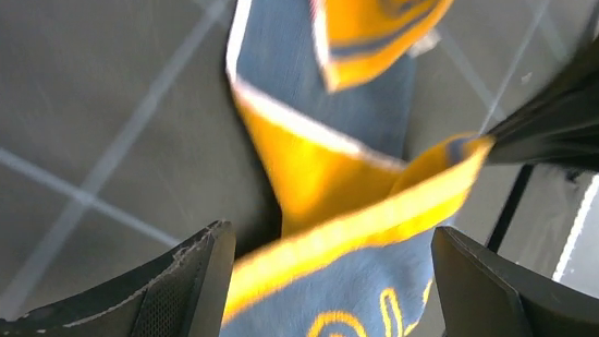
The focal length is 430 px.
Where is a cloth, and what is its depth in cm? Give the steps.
Position in the image: (332, 292)
Endpoints: (260, 157), (480, 165)
Size in the image = √((480 - 260)² + (165 - 157)²) = 220 px
Physical size ≈ 11.7 cm
Depth = focal length · physical size / size in the image = 430 · 11.7 / 220 = 22.9 cm
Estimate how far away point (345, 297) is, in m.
0.24
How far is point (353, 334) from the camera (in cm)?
24.4
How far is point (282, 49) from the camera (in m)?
0.23
